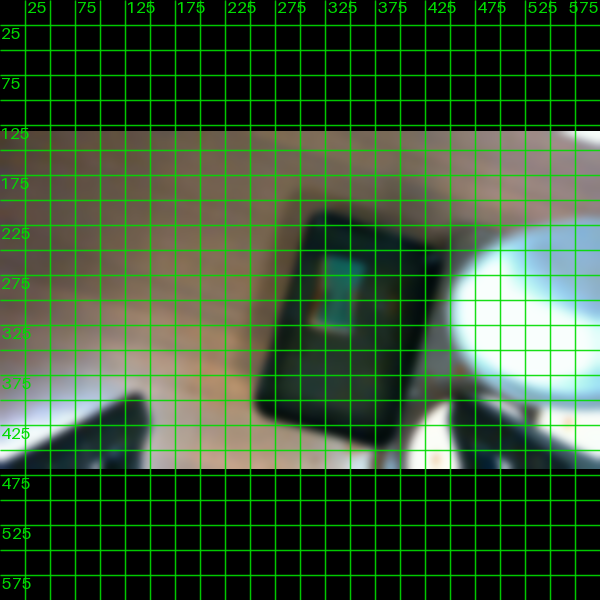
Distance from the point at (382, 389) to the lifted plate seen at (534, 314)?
0.204 m.
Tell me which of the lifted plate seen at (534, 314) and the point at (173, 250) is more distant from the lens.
The point at (173, 250).
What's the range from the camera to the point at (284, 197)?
0.428 m.
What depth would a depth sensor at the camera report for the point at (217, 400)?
0.405 m.
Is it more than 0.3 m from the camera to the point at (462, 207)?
Yes.
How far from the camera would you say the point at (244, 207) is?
0.422 m.
